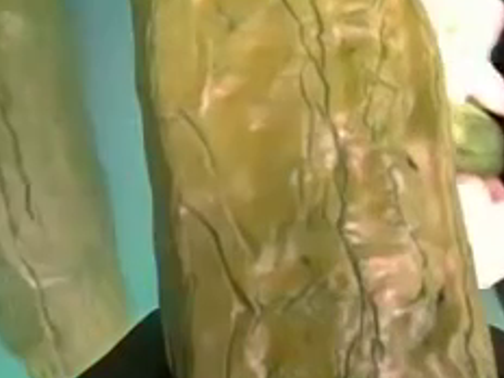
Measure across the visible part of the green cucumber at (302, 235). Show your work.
Actual size ≈ 3.4 cm
Opposite edges: (157, 250), (462, 220)
Apparent size = √((462 − 157)² + (250 − 220)²) = 306 px
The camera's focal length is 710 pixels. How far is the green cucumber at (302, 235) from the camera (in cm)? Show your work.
Depth = focal length × actual size / apparent size = 710 × 3.4 / 306 = 7.9 cm
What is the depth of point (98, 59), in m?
0.191
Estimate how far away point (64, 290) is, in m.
0.168
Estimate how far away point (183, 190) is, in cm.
7.9
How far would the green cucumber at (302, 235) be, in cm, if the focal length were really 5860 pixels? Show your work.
Depth = focal length × actual size / apparent size = 5860 × 3.4 / 306 = 65.1 cm
